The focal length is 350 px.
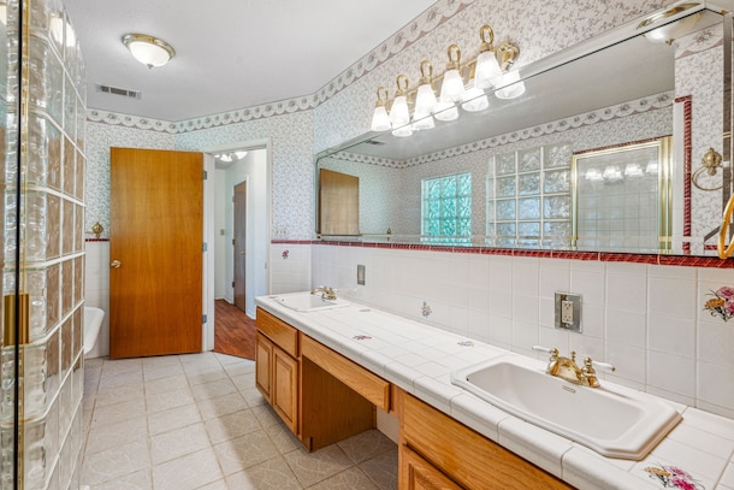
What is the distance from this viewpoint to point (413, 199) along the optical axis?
1940 millimetres

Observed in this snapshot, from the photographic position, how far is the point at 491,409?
2.98 ft

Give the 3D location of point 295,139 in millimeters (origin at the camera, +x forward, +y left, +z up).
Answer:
(3101, 639, 943)

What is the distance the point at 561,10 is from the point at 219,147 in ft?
10.2

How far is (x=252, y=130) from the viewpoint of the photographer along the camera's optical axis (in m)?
3.33

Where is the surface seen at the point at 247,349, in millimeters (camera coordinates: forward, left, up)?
(3645, 1256, -1097)

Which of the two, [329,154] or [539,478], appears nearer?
[539,478]

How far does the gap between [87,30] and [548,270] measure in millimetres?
2932

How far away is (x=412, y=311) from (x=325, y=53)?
184 centimetres

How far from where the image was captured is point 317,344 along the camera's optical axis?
1.70m

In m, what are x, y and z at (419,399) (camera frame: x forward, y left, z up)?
(1.10, -0.16, -0.49)

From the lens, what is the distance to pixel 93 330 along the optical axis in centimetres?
272

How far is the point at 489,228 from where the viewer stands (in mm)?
1505

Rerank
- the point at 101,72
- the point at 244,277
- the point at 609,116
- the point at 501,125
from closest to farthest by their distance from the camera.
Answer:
the point at 609,116
the point at 501,125
the point at 101,72
the point at 244,277

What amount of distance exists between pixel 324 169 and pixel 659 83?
2.21 m

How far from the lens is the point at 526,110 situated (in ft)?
4.54

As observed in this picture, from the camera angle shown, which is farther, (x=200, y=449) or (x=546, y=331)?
(x=200, y=449)

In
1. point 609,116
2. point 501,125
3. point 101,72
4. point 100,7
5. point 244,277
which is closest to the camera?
point 609,116

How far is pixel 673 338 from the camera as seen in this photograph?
3.24 ft

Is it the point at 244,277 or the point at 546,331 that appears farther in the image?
the point at 244,277

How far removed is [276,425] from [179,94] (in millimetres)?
2846

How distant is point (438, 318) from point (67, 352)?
1.45m

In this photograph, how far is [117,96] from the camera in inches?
124
